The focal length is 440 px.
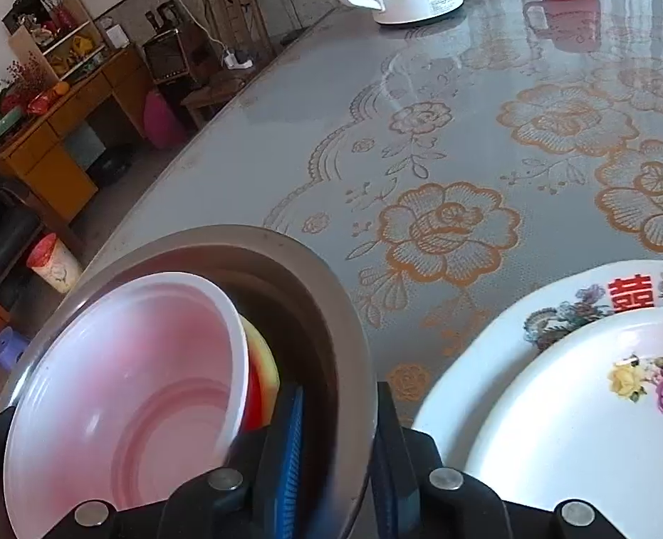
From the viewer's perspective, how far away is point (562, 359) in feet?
0.47

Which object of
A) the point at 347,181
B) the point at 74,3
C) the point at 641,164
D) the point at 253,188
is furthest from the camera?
the point at 74,3

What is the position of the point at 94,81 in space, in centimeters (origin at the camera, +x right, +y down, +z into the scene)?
(-147.5, -118.0, 226.3)

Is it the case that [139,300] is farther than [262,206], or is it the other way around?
[262,206]

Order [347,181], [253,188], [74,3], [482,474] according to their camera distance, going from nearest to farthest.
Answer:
1. [482,474]
2. [347,181]
3. [253,188]
4. [74,3]

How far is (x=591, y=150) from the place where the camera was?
262 mm

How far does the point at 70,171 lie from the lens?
226.2cm

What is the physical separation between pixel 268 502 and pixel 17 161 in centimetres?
263.0

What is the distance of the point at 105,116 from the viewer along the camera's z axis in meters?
2.63

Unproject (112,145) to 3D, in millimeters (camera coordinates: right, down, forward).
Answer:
(-1604, -917, 2849)

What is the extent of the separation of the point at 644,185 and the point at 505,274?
121 mm

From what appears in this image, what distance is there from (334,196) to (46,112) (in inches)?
102.10

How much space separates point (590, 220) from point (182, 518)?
25.1cm

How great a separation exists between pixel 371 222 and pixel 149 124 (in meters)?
2.66

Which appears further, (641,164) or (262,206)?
(262,206)

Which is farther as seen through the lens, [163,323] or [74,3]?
[74,3]

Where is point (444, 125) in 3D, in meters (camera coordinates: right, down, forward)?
(0.093, -0.118, 0.337)

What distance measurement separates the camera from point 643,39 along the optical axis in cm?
33.9

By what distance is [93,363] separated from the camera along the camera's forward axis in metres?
0.16

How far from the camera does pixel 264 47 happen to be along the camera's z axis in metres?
2.03

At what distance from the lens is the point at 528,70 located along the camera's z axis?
35.9cm

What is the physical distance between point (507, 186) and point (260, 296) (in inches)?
7.75

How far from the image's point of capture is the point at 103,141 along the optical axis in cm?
284.3
